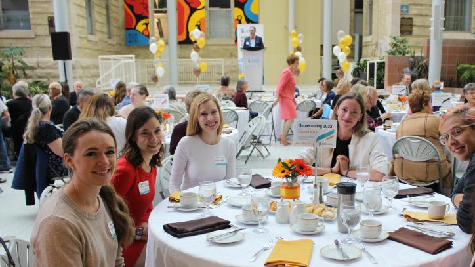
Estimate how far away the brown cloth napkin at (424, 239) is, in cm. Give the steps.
Edge pixels: (389, 233), (448, 249)
True size ≈ 25.4 cm
Size in the image = √((448 - 389)² + (249 - 233)²) = 61 px
Focal length ≈ 480 px
Distance = focal length · true size / size in the image = 480 · 25.4 / 61 = 199.9 cm
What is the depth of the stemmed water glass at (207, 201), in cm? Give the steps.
Edge pixels: (206, 181), (209, 215)
True size ≈ 17.2 cm
Size in the image = √((209 - 206)² + (215 - 181)²) = 34 px
Distance = focal length · true size / size in the image = 480 · 17.2 / 34 = 242.8 cm
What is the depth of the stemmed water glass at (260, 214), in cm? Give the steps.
Edge pixels: (259, 193), (263, 232)
True size ≈ 17.3 cm
Size in the image = √((263 - 259)² + (232 - 193)²) = 39 px
Distance = focal length · true size / size in the image = 480 · 17.3 / 39 = 212.9 cm
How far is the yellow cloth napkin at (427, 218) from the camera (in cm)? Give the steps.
Edge pixels: (403, 215), (456, 219)
True size ≈ 26.1 cm
Size in the image = √((456 - 403)² + (219 - 215)²) = 53 px
Distance = focal length · true size / size in the image = 480 · 26.1 / 53 = 236.4 cm
